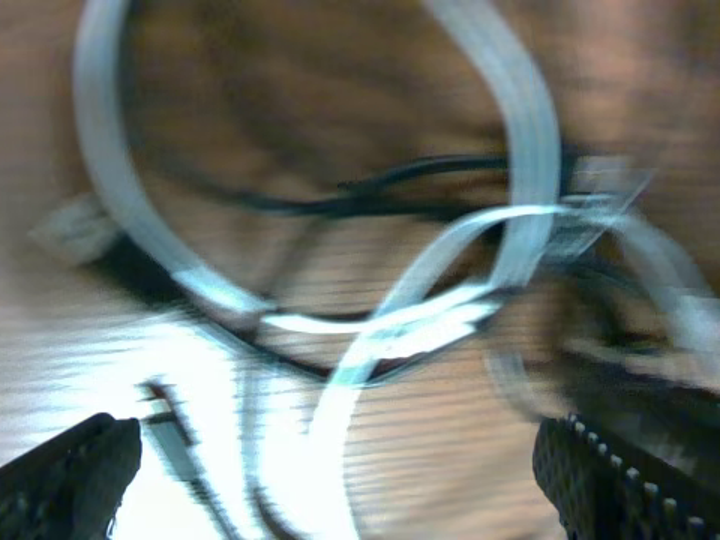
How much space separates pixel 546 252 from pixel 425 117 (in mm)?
63

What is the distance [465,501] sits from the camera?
179 mm

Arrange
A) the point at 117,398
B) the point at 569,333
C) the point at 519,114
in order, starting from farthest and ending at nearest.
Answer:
the point at 569,333, the point at 519,114, the point at 117,398

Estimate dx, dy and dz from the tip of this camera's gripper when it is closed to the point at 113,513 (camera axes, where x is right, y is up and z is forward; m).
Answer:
(-0.041, -0.012, -0.007)

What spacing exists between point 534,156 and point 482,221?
0.088 ft

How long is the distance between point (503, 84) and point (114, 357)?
0.137m

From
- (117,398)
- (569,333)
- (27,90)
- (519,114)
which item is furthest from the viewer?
(569,333)

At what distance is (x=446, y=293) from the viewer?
6.19 inches

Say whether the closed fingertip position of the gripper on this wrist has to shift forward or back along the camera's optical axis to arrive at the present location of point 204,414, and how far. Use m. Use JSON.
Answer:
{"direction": "forward", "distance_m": 0.045}

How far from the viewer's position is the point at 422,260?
0.499 ft

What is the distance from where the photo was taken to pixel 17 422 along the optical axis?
4.87 inches

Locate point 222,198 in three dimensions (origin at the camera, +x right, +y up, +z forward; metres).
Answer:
(-0.037, 0.019, 0.129)

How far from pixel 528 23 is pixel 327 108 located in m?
0.068

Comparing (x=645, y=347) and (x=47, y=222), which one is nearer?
(x=47, y=222)

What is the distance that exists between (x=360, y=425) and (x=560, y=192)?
0.330ft

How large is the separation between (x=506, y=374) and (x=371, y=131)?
0.315 ft

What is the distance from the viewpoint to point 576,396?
16.2 centimetres

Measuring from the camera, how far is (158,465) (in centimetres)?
13.8

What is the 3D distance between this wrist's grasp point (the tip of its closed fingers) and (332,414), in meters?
0.059

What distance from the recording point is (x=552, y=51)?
15.1 centimetres

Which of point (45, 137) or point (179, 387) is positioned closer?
point (45, 137)

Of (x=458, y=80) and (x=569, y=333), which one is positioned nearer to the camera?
(x=458, y=80)

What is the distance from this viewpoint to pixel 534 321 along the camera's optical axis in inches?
6.75

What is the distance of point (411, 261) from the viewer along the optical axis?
0.495 feet

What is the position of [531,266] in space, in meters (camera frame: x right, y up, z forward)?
(0.057, 0.001, 0.166)

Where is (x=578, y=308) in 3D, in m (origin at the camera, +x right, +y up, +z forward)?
(0.078, -0.014, 0.176)

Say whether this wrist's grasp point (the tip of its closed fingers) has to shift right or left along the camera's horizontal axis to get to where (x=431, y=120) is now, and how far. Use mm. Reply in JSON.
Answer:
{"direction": "right", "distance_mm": 25}
